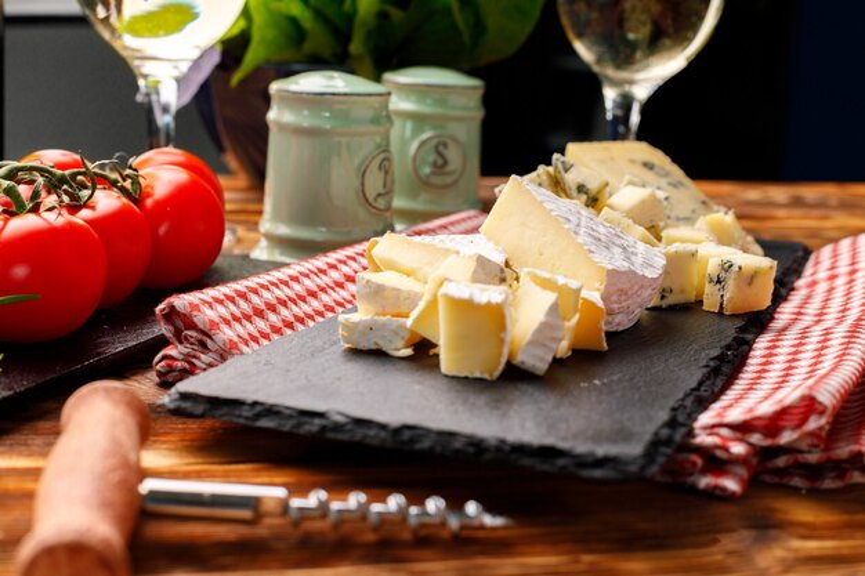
(1) 30 mm of clearance, enough for the green ceramic canister at (325,165)? Format: JSON
Solution: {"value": false}
(2) Tell me the actual length of the metal corkscrew spiral. I need it in millimeters. Format: JSON
Solution: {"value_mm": 102}
(3) i need the depth for the cheese piece at (575,249)
I need it in millimeters. Format: JSON
Solution: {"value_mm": 633}
(4) What is the length of the green ceramic canister at (325,165) at its widest or tallest, whichever is longer? I need it in millimeters. Format: JSON
Solution: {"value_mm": 82}
(5) From the camera's point of view, is the slate cheese board at (511,408) or the red and white checkered napkin at (270,304) farther away? Format: JSON
Solution: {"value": "red and white checkered napkin"}
(6) Measure the straight-line distance from the red and white checkered napkin at (270,304) to the green ceramic canister at (325,165). I need it in millimeters. Format: JSON
Solution: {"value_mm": 151}
